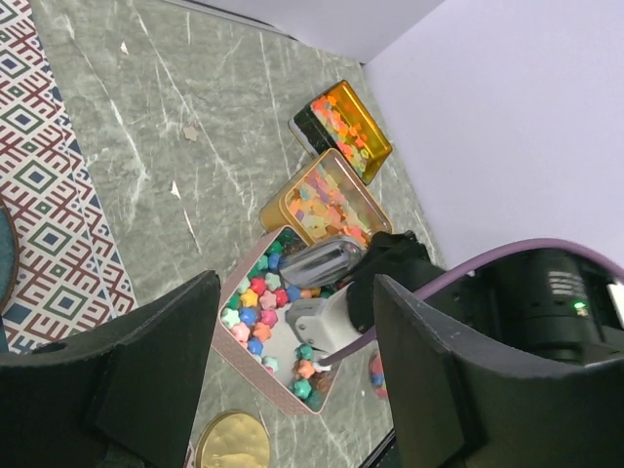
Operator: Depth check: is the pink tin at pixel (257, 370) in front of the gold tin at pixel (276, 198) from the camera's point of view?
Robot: Yes
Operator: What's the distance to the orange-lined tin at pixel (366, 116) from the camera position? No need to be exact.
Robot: 76 cm
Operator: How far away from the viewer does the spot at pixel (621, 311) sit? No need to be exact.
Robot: 26 cm
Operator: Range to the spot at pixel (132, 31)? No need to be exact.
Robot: 49 cm
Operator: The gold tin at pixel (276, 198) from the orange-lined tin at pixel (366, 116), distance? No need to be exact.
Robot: 33 cm
